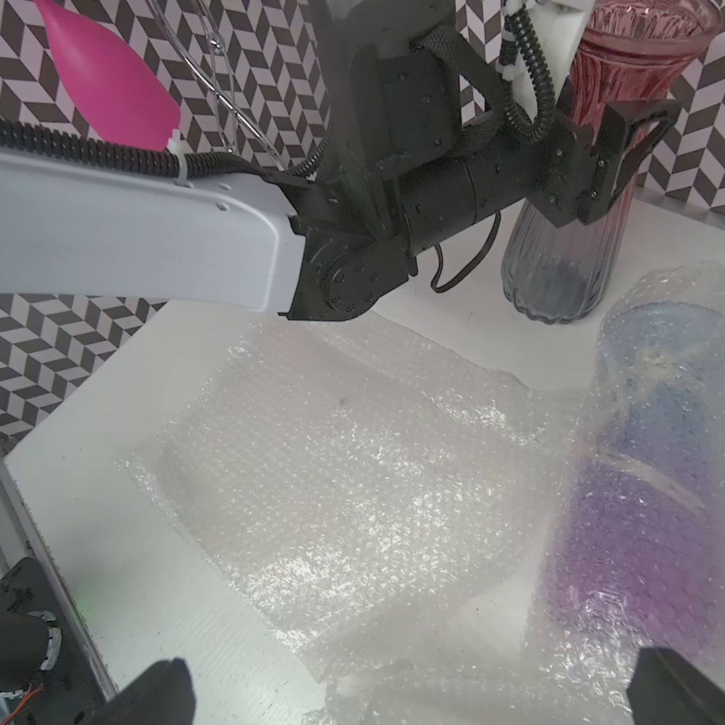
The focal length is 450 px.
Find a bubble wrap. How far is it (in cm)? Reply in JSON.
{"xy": [356, 471], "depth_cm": 42.7}
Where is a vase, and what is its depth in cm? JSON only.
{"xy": [644, 38], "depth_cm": 30.1}
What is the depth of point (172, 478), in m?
0.474
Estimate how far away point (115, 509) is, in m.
0.475
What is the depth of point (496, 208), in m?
0.271
